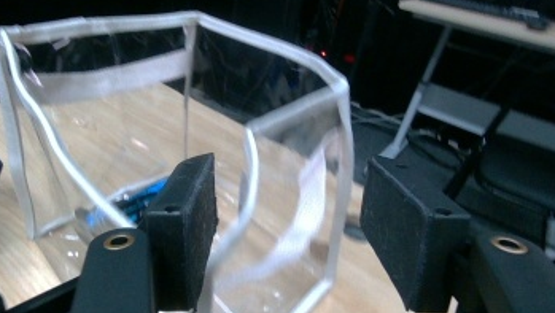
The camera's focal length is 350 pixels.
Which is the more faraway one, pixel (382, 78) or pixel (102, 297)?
Pixel (382, 78)
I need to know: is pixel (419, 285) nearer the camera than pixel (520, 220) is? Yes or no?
Yes
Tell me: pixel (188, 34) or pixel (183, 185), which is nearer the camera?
Pixel (183, 185)
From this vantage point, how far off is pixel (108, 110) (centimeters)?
Around 56.6 cm
